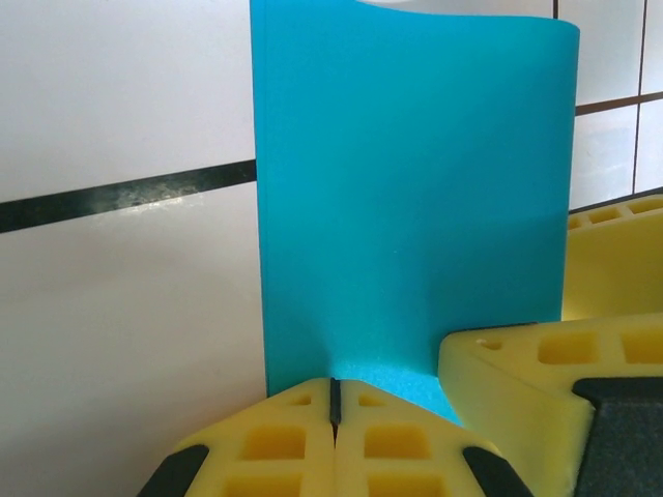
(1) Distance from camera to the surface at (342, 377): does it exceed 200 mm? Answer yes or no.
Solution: No.
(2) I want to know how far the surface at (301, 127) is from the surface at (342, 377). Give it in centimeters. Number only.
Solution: 5.7
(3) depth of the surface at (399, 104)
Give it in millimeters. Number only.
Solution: 91
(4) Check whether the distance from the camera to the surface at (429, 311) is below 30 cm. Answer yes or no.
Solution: Yes.
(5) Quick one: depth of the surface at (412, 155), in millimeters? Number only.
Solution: 94
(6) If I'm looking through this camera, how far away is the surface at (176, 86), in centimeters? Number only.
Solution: 6.7
